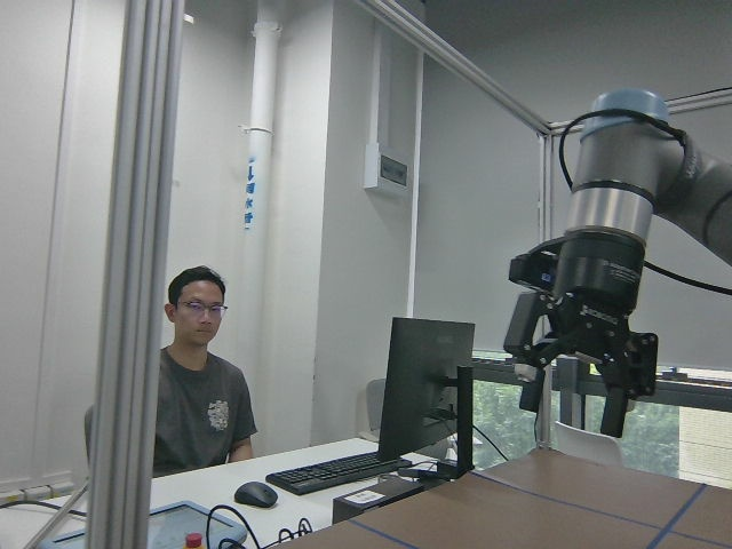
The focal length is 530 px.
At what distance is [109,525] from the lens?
1.443 ft

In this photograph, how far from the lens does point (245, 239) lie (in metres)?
2.633

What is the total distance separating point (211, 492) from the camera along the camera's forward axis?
1256 millimetres

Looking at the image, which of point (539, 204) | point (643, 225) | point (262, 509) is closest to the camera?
point (643, 225)

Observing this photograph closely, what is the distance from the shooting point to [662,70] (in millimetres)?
2510

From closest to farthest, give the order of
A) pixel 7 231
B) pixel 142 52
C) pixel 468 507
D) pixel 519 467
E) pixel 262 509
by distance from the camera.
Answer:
pixel 142 52 < pixel 468 507 < pixel 262 509 < pixel 519 467 < pixel 7 231

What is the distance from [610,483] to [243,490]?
2.726ft

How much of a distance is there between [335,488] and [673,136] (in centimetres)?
114.8

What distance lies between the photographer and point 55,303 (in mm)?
2094

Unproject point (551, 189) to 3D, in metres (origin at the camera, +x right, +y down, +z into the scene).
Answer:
(0.531, -0.251, 1.518)

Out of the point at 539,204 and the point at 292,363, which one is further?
the point at 292,363

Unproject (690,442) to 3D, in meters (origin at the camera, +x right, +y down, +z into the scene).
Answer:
(1.507, 0.768, 2.458)

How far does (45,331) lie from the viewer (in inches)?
81.38

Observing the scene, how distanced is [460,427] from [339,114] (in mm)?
1799

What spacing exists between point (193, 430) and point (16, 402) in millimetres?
832

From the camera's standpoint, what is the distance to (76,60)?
219.4 cm

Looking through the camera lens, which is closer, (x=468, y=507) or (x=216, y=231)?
(x=468, y=507)

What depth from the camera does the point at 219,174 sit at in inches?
106.99

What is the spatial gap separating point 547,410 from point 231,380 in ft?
3.378

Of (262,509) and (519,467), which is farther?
(519,467)

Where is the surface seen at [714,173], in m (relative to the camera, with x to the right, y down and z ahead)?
(0.310, -0.092, 0.471)

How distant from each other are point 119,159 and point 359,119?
2.396 metres

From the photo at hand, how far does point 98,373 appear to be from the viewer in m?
0.449
